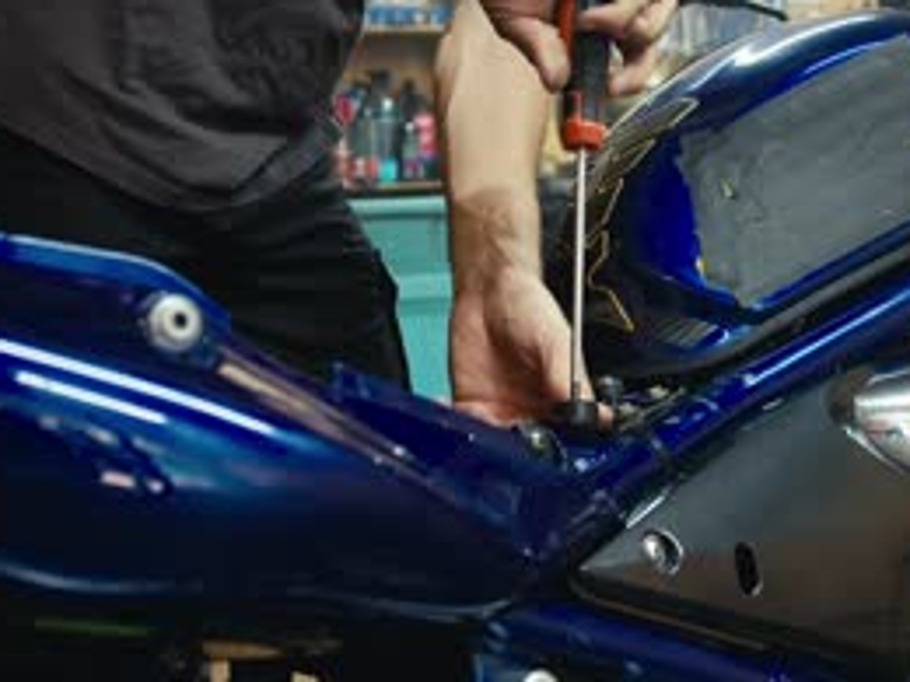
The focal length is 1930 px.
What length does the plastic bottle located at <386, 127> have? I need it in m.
0.212 m
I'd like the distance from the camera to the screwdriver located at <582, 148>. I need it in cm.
134.9 cm
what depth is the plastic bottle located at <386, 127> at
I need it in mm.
3767 mm
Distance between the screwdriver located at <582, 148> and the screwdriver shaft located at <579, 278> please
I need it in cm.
10.6 cm
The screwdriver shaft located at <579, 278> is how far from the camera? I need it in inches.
50.8 in
